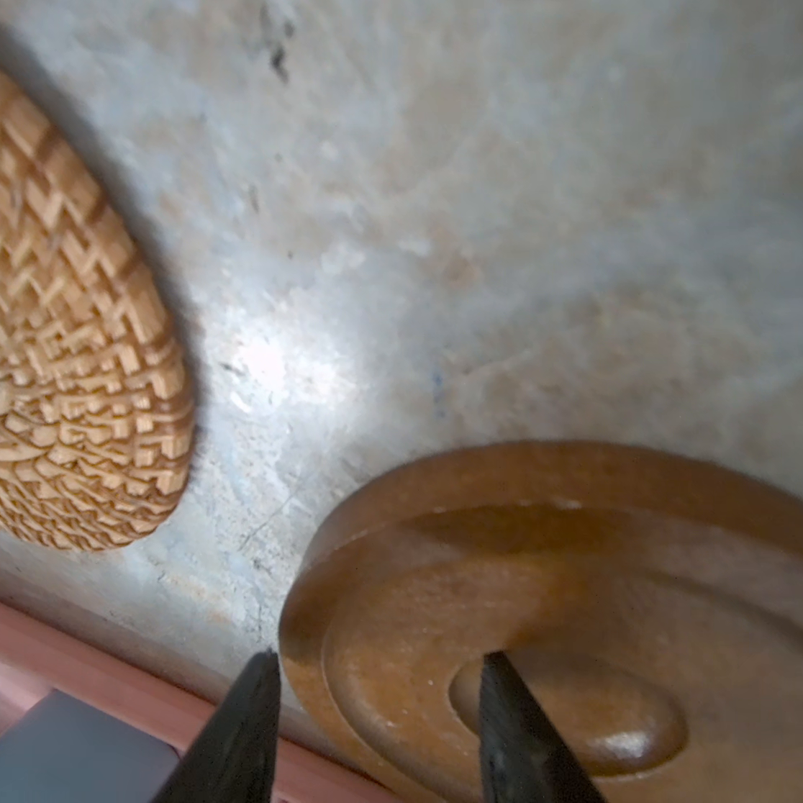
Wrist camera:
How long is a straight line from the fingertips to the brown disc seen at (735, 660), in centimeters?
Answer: 6.2
